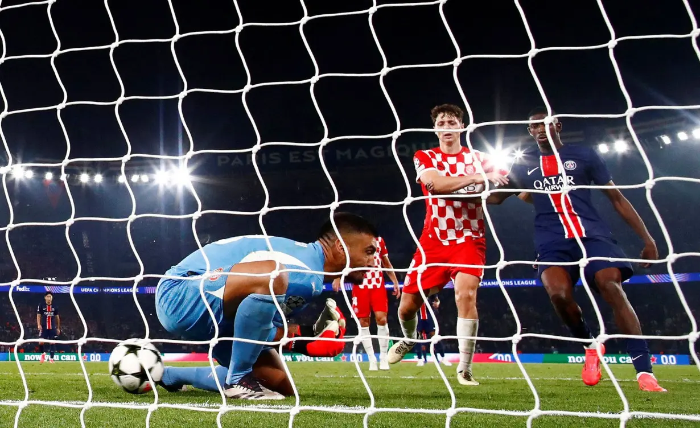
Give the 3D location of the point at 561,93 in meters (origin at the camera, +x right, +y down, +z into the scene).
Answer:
(5.75, -3.29, 15.96)

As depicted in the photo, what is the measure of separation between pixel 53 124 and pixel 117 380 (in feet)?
53.0

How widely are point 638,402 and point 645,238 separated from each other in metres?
0.91

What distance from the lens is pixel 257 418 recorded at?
102 inches

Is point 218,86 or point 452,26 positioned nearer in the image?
point 452,26

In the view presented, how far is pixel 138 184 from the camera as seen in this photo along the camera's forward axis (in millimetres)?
19734

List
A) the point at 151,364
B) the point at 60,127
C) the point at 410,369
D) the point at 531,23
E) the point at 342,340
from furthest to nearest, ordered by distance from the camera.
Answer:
the point at 60,127, the point at 531,23, the point at 410,369, the point at 151,364, the point at 342,340

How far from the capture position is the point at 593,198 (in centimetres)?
1598

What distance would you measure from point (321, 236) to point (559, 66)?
532 inches

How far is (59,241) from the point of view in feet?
62.4

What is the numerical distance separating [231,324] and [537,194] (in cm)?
214

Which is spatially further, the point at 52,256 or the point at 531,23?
the point at 52,256

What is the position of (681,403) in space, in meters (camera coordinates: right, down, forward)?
(1.75, 1.00, 3.10)

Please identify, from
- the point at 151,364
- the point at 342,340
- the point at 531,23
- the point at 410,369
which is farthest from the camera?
the point at 531,23

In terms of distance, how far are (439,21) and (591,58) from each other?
4231 mm

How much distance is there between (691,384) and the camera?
4.66m

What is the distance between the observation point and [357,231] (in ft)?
10.8

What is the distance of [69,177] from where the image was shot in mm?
18859

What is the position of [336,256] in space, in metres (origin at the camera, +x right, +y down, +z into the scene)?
(-0.08, 0.24, 3.31)

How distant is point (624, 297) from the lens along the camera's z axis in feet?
11.1

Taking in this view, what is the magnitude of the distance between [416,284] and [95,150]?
684 inches

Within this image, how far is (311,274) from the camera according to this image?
315 cm

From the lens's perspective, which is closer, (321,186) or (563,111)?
(563,111)
